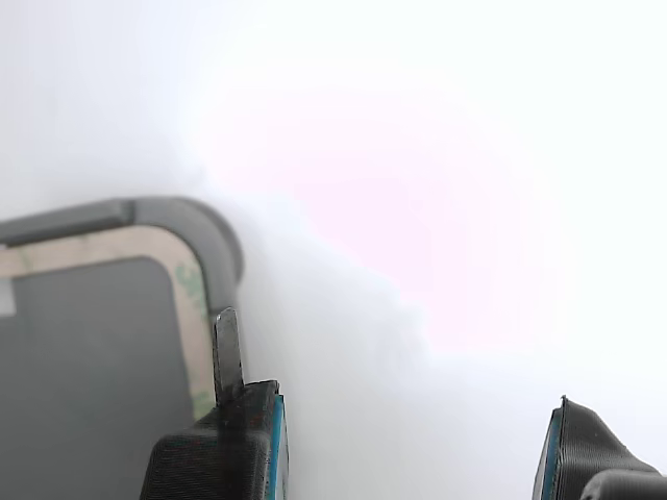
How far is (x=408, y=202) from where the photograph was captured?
0.977 ft

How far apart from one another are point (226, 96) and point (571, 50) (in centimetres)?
15.3

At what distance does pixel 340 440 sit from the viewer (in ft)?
1.016

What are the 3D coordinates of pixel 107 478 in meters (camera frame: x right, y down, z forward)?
(-0.093, 0.083, 0.255)

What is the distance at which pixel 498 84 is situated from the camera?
0.294 meters

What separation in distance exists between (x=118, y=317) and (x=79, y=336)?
1.8 cm

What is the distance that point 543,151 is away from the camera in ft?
0.980

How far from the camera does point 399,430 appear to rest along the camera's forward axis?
31.1 centimetres

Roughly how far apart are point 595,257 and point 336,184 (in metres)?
0.121

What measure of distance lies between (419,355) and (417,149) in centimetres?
8.8

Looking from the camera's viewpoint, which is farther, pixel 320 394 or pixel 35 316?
pixel 320 394

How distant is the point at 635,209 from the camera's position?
305 millimetres

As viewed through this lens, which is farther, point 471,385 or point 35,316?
point 471,385

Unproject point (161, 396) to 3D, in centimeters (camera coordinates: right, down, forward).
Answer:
(-6.7, 4.7, 25.2)

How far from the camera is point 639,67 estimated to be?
29.6 centimetres

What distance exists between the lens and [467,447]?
314 millimetres

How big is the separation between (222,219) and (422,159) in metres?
0.086

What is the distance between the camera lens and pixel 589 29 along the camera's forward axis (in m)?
0.292

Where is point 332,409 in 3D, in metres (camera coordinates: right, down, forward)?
(-0.005, 0.062, 0.308)
